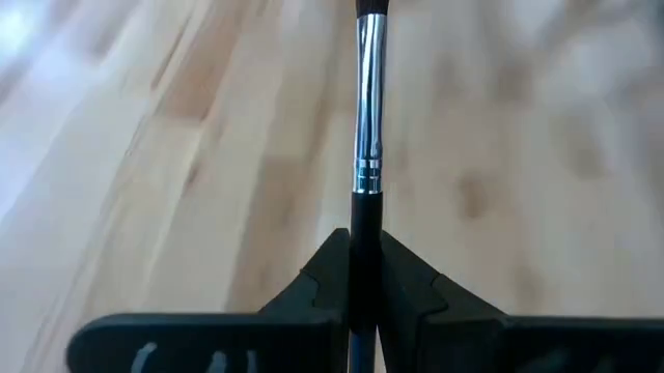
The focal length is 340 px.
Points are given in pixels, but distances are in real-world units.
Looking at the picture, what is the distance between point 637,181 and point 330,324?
1.102 ft

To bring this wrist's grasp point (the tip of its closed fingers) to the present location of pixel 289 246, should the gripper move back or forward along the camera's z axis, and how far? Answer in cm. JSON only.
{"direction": "forward", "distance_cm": 9.5}

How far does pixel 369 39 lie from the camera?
0.08 m

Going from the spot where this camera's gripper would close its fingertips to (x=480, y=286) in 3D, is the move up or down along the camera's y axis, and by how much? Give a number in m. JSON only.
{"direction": "down", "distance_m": 0.042}

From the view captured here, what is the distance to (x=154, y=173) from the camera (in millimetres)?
214

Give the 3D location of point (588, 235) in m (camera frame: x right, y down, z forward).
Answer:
(0.181, 0.033, 0.236)

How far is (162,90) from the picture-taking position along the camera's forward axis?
244 millimetres

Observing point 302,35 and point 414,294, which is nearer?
point 414,294

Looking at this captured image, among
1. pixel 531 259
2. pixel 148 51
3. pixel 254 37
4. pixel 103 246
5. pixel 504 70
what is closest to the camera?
pixel 103 246

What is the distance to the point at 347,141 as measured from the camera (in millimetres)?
246

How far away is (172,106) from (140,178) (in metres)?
0.06

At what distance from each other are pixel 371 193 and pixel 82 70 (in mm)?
264

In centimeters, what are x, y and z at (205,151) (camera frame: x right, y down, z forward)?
(-8.7, -2.5, 22.6)

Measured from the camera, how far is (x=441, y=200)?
234 mm

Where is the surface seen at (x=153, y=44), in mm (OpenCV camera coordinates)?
(-143, -115, 262)

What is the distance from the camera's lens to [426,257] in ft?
0.70

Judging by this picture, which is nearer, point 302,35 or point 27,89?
point 27,89

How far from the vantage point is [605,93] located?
12.17 inches

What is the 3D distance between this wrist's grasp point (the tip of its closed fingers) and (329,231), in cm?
10.4

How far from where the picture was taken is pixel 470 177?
0.25m

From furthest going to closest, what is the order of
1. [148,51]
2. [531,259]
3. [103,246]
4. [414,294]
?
[148,51] → [531,259] → [103,246] → [414,294]

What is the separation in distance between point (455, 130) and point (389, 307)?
0.22m

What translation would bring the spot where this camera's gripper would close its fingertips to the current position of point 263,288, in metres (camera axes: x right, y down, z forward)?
(-0.051, 0.038, 0.082)

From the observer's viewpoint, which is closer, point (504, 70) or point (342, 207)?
point (342, 207)

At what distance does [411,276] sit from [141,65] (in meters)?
0.27

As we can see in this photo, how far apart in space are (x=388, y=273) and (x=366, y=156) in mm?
28

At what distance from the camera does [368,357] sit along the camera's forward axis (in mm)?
87
